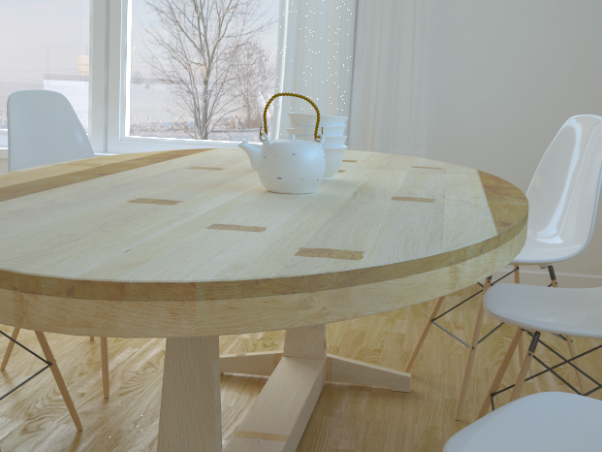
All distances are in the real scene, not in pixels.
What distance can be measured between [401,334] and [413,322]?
0.61ft

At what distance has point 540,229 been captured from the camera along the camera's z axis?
2.83 meters

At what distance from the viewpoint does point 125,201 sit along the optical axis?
1.61 metres

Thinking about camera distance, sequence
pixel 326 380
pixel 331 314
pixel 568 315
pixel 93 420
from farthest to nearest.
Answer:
pixel 326 380 > pixel 93 420 > pixel 568 315 > pixel 331 314

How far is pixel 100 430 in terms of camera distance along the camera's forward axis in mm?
2387

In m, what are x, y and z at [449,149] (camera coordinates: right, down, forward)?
(0.74, -0.38, 4.24)

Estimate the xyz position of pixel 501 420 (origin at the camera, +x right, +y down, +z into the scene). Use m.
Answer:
(0.30, 0.29, 1.30)

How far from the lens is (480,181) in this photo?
86.6 inches

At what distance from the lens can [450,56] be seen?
4.17m

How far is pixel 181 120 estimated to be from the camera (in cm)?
455

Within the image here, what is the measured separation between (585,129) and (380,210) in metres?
1.38

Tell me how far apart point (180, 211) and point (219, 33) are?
10.2 feet

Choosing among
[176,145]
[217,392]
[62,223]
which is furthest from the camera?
[176,145]

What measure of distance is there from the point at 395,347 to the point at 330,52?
1.63m

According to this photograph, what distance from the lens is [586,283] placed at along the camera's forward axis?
4.22 m

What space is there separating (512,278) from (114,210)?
313 centimetres

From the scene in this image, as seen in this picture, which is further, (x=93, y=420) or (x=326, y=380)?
(x=326, y=380)

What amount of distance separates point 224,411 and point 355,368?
46 centimetres

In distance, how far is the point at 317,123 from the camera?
1.85 metres

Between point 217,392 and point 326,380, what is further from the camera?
point 326,380

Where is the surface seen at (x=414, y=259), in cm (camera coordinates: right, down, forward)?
(16, 5, 118)

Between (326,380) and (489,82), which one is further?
(489,82)

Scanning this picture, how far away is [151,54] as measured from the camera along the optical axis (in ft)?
14.9
